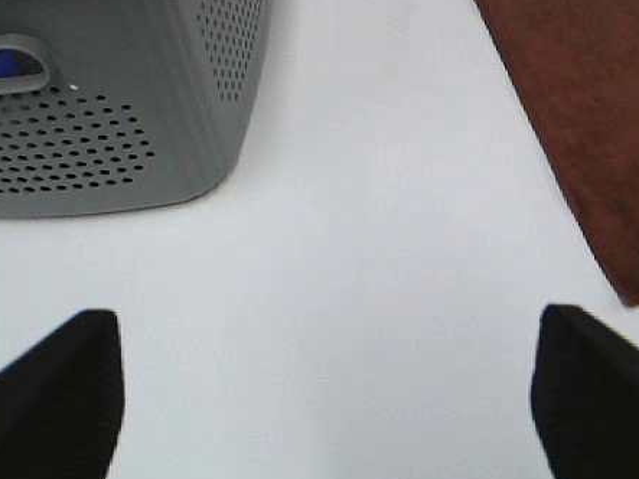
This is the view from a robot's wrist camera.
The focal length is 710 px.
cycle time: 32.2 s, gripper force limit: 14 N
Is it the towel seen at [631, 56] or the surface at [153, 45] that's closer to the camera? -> The surface at [153, 45], it seems.
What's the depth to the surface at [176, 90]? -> About 0.388 meters.
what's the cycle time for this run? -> The cycle time is 32.2 s.
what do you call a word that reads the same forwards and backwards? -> a palindrome
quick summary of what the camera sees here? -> A white surface with a grey perforated plastic basket at the upper left, a flat brown cloth-like item at the right, and two black gripper fingers at the bottom corners.
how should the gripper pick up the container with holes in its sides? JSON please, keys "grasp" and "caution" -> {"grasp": "pinch the rim or a side wall from above", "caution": "keep it level so anything inside doesn't spill"}
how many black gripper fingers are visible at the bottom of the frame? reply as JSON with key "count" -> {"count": 2}
